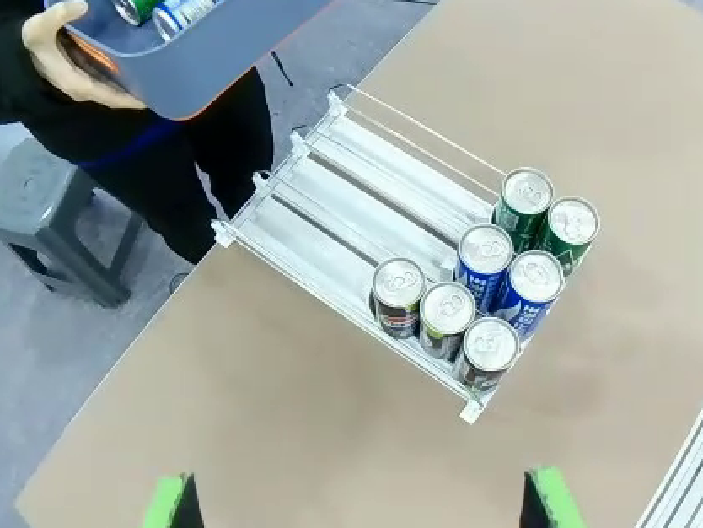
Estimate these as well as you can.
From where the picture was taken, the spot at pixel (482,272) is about 54.6 centimetres away.
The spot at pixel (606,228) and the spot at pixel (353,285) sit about 31.9 centimetres from each other.
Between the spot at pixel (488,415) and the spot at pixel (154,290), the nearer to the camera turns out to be the spot at pixel (488,415).
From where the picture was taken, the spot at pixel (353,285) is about 70.0 centimetres away.
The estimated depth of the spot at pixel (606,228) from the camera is 70.2 centimetres.
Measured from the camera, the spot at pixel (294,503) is 62.0 centimetres away.
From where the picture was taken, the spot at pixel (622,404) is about 62.4 centimetres away.
